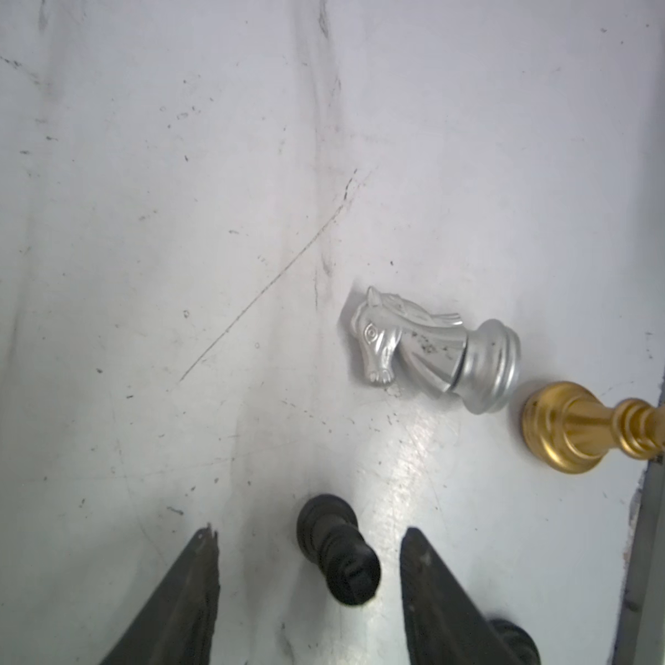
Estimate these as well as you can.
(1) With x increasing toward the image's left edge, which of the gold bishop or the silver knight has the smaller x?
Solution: The gold bishop
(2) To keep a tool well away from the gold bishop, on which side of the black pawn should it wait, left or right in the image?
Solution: Left
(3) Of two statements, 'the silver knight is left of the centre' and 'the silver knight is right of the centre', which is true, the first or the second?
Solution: The second
